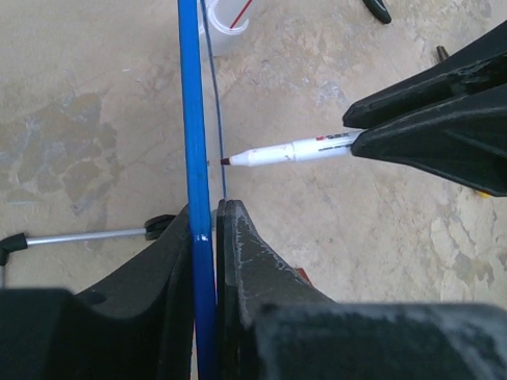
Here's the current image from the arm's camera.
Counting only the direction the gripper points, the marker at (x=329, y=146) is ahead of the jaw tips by 4.5 centimetres.
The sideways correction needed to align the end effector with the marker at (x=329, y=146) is 4.7 centimetres right.
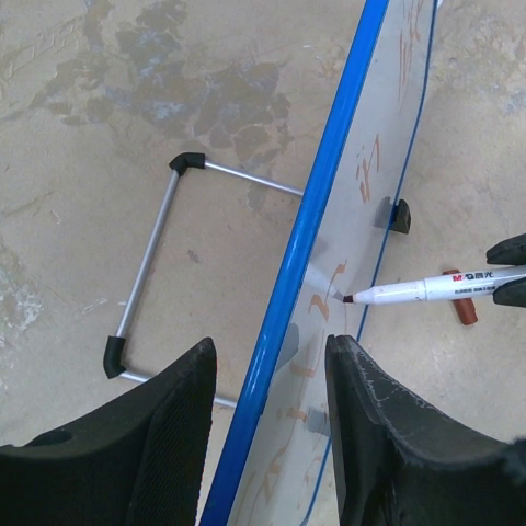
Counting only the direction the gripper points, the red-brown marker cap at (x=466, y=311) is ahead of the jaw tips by 12.2 centimetres.
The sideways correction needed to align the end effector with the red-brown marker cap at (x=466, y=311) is 12.6 centimetres right.
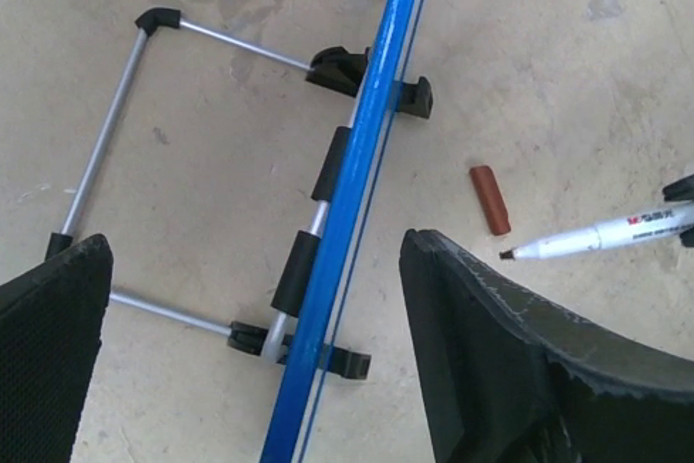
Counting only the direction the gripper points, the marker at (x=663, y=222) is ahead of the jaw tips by 3.1 centimetres.
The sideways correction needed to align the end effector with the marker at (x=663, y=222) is 12.7 centimetres right.
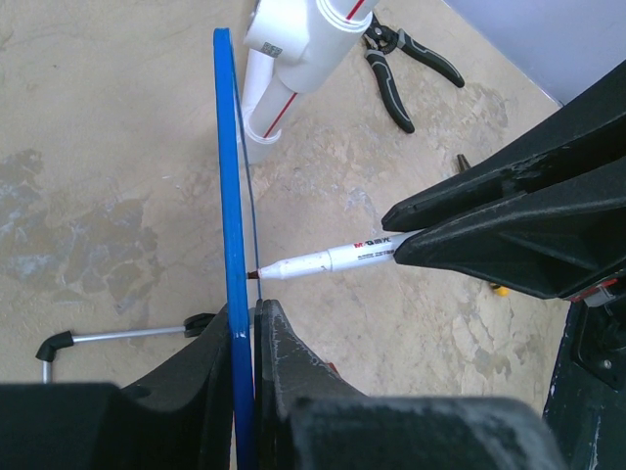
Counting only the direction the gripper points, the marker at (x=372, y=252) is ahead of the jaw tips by 2.7 centimetres.
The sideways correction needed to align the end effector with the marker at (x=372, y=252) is 4.6 centimetres right.
